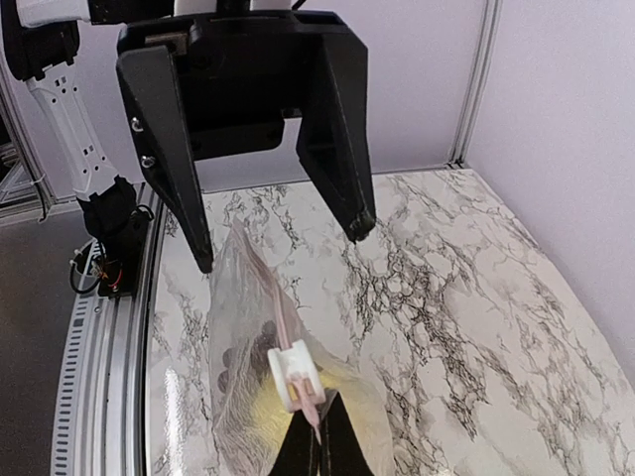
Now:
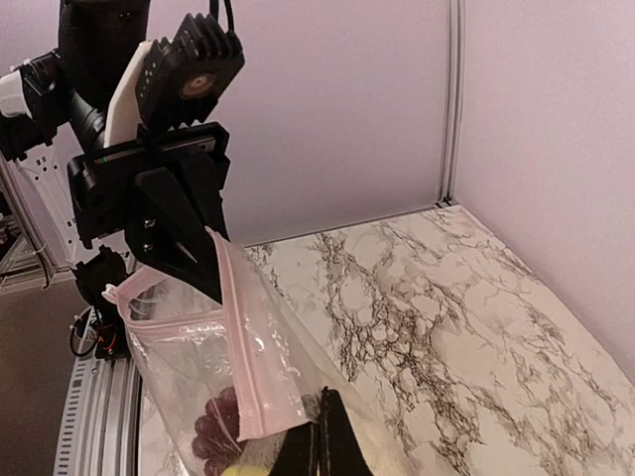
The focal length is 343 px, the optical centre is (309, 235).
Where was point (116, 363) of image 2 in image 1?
[121, 301]
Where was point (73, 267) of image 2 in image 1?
[85, 198]
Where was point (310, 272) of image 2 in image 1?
[325, 217]
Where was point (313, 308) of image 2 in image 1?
[328, 254]
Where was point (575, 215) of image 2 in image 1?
[588, 198]
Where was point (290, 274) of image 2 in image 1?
[304, 217]
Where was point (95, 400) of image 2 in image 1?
[99, 340]
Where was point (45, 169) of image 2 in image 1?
[64, 90]
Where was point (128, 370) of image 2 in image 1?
[134, 309]
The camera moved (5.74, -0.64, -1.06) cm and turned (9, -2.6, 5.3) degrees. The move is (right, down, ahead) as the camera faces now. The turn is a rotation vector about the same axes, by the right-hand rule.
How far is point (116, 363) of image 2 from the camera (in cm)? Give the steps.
Match in image 1: (121, 301)
Lens distortion: too large to triangulate
Estimated depth ~ 47.4 cm
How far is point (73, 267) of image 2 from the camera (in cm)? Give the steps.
Match in image 1: (85, 198)
Lens distortion: too large to triangulate
Estimated depth ~ 44.2 cm
